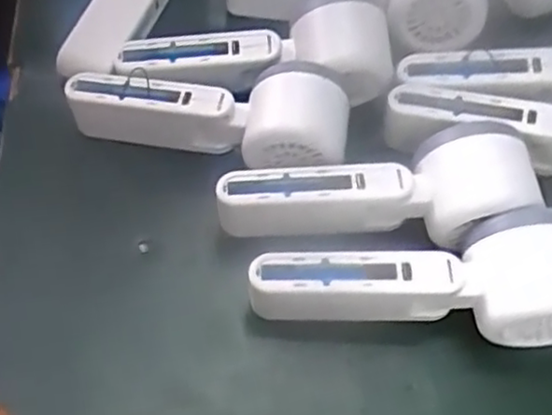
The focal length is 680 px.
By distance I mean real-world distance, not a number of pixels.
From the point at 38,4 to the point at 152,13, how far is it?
0.429 feet

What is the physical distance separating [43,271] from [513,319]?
244 millimetres

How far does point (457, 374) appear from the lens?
0.36 m

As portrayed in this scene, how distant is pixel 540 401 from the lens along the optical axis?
0.36m

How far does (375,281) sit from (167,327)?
0.12m

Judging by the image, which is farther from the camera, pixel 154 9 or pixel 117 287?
pixel 154 9

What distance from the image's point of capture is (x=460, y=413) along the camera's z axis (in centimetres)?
35.6

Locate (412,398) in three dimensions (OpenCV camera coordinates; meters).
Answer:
(0.066, 0.095, 0.354)

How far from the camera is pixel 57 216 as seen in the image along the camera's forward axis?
15.13 inches

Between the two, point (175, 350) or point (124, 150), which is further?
point (124, 150)

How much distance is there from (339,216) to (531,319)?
0.10 metres

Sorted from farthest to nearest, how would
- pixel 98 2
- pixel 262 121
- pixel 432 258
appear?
pixel 98 2
pixel 262 121
pixel 432 258

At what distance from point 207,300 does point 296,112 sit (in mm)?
117

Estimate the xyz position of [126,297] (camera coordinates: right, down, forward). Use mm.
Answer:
(-85, 51, 378)

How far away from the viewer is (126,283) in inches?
15.02

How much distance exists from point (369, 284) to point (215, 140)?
0.13m

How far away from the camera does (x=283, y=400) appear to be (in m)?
0.35

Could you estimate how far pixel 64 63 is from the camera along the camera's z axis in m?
0.42

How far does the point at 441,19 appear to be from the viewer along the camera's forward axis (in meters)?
0.43

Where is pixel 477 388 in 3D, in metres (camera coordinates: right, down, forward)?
(0.099, 0.091, 0.362)

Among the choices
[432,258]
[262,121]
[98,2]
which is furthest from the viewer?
[98,2]

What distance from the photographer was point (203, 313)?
376 mm

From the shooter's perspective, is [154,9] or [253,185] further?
[154,9]
